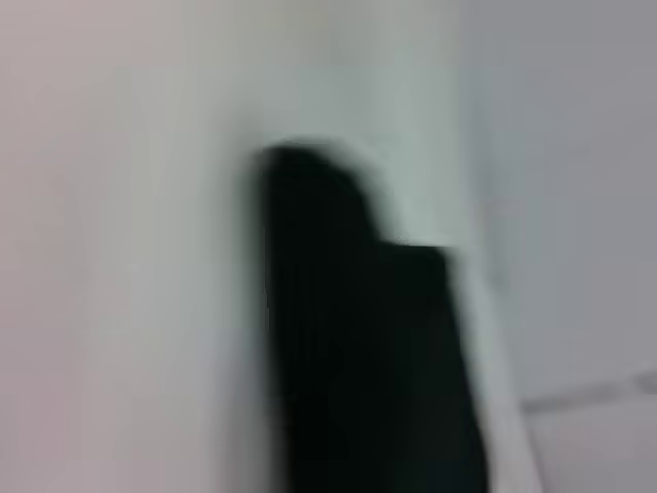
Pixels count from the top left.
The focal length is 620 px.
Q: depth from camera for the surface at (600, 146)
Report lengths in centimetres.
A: 96cm
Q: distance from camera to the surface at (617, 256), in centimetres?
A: 90cm
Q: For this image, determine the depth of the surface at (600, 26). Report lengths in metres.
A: 1.01m
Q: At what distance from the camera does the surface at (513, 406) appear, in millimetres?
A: 818mm
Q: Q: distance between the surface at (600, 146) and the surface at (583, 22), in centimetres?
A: 22cm
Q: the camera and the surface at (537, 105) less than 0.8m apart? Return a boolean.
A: false
